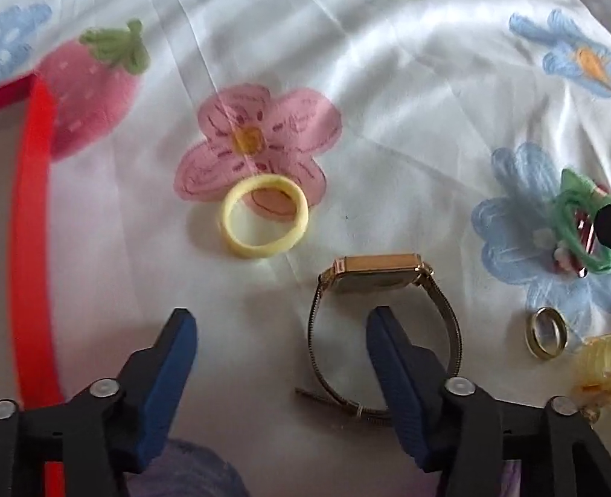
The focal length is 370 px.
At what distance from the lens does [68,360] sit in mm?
106

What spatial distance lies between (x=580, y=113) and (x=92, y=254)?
27.3 cm

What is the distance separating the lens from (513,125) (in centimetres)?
16.7

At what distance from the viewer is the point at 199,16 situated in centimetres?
19.4

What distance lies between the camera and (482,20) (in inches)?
8.51

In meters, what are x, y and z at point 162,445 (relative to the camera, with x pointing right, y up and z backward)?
(-0.032, -0.047, -0.074)

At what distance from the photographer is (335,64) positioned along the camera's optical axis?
0.176 meters

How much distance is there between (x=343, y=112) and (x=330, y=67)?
3.1 cm

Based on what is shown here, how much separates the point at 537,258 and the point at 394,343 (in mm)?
90

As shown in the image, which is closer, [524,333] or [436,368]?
[436,368]

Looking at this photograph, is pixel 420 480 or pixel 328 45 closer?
pixel 420 480

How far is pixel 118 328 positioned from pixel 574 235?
0.193 m

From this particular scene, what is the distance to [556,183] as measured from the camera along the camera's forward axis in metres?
0.155

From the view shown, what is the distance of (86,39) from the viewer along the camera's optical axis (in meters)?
0.187

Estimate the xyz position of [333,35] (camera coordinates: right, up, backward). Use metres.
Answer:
(0.018, 0.120, -0.186)

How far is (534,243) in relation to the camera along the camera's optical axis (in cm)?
14.1

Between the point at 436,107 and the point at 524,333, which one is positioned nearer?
the point at 524,333
